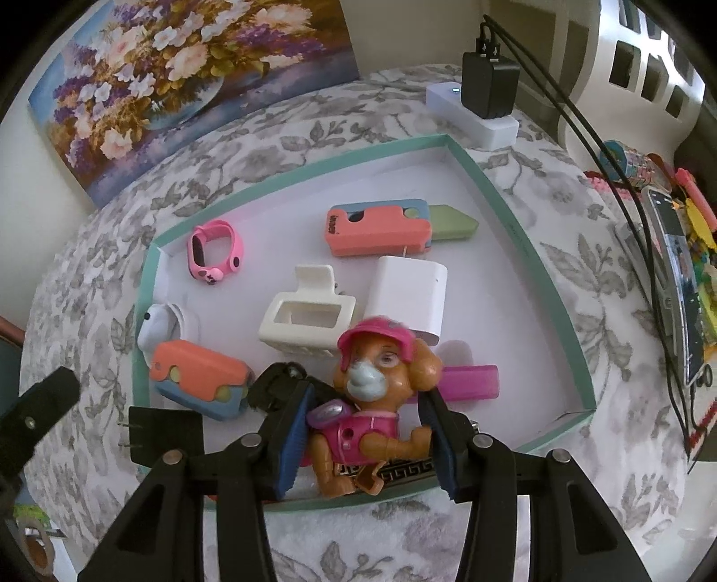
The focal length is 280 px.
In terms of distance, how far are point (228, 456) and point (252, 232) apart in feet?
0.635

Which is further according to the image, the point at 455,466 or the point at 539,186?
the point at 539,186

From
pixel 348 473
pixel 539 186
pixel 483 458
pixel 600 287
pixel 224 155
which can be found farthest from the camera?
pixel 224 155

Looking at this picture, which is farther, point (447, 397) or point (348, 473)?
point (447, 397)

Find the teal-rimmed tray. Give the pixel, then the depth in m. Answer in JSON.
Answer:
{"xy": [529, 250], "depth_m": 0.148}

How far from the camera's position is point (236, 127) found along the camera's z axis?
1.038 ft

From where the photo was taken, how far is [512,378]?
144 mm

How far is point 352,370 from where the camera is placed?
0.104 meters

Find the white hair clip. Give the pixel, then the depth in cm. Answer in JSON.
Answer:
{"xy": [309, 318], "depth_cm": 15.7}

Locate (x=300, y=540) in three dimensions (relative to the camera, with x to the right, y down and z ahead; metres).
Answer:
(-0.040, 0.142, 0.128)

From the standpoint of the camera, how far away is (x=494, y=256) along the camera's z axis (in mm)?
173

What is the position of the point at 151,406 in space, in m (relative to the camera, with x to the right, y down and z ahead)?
(-0.169, 0.072, 0.162)

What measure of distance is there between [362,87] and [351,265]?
323mm

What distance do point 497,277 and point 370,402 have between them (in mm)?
124

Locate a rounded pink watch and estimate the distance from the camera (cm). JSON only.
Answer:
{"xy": [215, 253], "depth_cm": 21.5}

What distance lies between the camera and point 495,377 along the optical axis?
0.137 meters

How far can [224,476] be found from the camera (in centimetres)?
6.0

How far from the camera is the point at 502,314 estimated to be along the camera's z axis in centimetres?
15.8

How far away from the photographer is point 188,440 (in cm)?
14.4

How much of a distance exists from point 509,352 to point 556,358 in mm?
33
